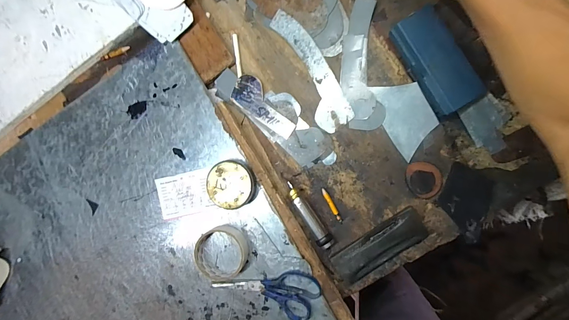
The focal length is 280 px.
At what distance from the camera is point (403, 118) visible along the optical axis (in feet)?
1.452

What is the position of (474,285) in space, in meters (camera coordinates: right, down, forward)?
(0.851, 0.564, 1.267)

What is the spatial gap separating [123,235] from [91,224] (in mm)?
66

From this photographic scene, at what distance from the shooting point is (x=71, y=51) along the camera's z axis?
1.610 ft

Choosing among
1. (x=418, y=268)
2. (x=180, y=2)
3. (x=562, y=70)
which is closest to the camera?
(x=562, y=70)

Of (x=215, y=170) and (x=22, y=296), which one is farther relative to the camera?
(x=22, y=296)

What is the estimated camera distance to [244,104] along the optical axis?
48.0 cm

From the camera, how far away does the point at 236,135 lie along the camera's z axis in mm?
464

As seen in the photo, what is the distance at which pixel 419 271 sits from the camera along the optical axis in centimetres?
127.9

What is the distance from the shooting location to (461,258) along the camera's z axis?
1247 mm

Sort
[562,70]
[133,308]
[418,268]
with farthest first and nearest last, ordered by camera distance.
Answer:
[418,268] > [133,308] > [562,70]

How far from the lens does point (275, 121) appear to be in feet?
1.547

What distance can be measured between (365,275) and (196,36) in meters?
0.480

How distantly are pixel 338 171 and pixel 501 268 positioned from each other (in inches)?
49.97

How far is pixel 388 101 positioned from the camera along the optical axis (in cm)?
44.4

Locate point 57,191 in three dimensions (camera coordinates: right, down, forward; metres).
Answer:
(-0.424, 0.059, 0.528)

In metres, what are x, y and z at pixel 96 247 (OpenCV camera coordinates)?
(-0.344, 0.160, 0.517)

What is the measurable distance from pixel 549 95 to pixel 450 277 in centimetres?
126.2

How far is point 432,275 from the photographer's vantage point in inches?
49.71

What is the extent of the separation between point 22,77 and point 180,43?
292 mm

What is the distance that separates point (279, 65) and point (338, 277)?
366 mm

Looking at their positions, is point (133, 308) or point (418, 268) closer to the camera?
point (133, 308)

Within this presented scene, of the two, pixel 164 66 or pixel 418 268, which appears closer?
pixel 164 66
